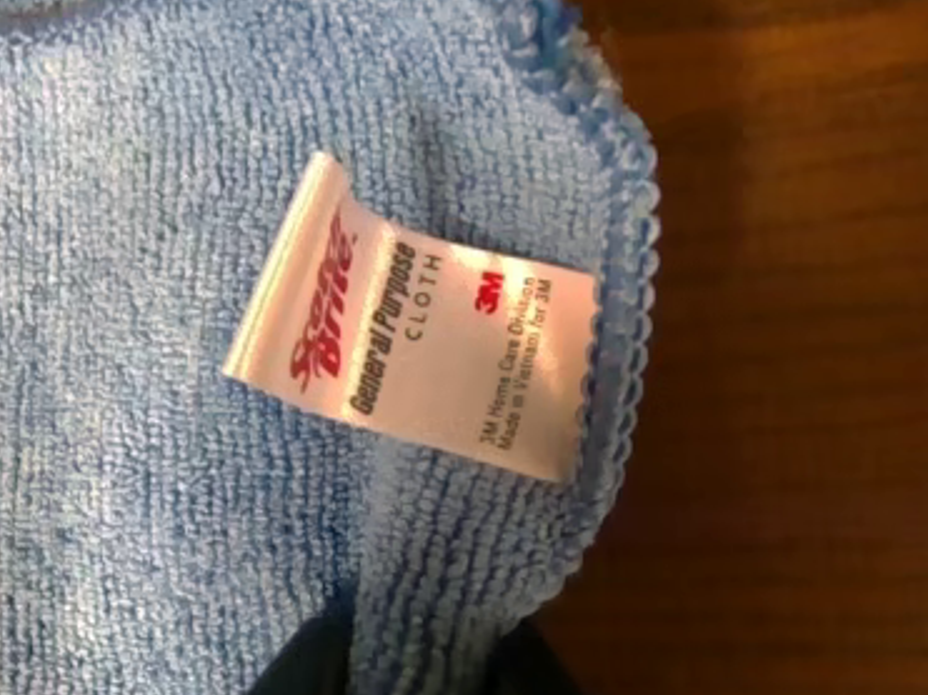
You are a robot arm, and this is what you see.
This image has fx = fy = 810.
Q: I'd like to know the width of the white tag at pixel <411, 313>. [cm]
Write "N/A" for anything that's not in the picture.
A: 2.2
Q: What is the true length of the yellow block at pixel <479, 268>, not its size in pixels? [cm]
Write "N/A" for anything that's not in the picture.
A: N/A
